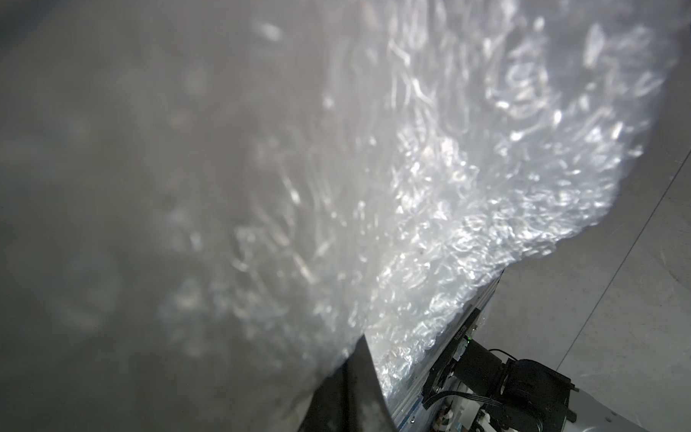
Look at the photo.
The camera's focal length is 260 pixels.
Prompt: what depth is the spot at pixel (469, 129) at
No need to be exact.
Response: 6cm

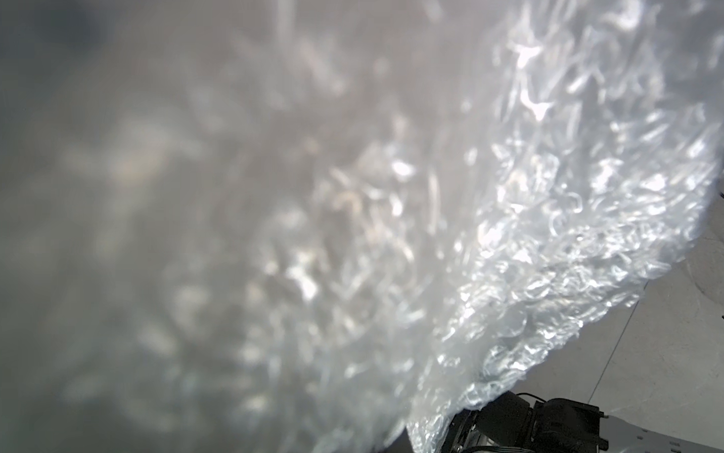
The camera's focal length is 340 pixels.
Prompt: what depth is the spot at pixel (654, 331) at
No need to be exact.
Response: 59cm

